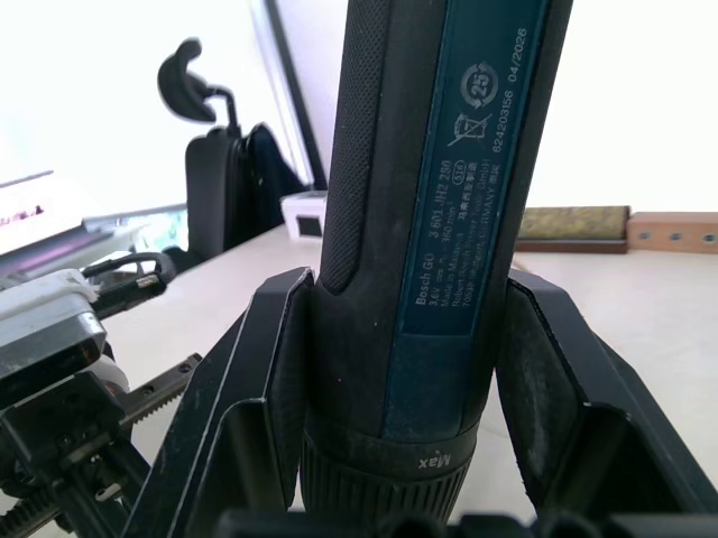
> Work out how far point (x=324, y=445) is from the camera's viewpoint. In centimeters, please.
Point (x=324, y=445) sits 9 centimeters from the camera.
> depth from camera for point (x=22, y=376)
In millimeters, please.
From where the picture was taken, point (x=22, y=376) is about 116 millimeters away.
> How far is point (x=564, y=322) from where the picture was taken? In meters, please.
Relative to the camera, point (x=564, y=322) sits at a depth of 0.07 meters.
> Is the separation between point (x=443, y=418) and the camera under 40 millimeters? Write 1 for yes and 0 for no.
0
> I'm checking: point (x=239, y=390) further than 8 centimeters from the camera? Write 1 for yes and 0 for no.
0
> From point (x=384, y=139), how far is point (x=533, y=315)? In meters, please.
The real-world distance between point (x=384, y=139) and point (x=533, y=315) is approximately 0.04 meters.
